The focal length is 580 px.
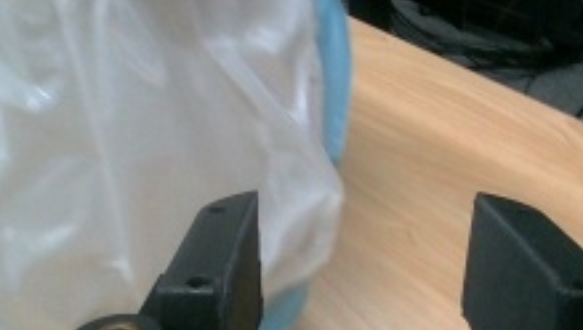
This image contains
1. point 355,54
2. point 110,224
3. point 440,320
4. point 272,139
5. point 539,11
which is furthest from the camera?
point 539,11

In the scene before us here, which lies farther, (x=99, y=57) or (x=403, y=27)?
(x=403, y=27)

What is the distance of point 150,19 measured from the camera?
0.545 feet

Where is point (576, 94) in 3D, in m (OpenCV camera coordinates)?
(0.737, -0.181, 1.490)

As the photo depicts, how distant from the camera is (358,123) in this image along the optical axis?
0.48 metres

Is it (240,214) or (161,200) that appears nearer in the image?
(240,214)

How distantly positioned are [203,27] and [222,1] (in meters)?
0.01

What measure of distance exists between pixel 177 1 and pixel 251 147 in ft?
0.19

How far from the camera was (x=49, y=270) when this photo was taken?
0.573 feet

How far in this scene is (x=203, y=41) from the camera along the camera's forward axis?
0.632 ft

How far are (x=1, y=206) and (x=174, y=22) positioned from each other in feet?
0.24

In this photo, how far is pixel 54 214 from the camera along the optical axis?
0.548 feet

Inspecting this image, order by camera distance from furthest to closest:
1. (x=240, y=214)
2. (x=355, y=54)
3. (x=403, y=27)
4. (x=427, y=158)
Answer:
(x=403, y=27)
(x=355, y=54)
(x=427, y=158)
(x=240, y=214)

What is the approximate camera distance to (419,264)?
1.193 ft

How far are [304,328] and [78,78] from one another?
0.742 feet

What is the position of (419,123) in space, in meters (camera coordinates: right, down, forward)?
(0.105, -0.033, 0.476)

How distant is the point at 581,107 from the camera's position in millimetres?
1445

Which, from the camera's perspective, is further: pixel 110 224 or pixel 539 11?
pixel 539 11

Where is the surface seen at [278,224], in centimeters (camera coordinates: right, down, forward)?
(-0.5, 2.3, 22.0)

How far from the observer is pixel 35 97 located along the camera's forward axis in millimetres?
151

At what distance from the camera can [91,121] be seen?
159mm

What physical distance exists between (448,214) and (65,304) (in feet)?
0.91

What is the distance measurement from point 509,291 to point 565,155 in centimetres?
38.6
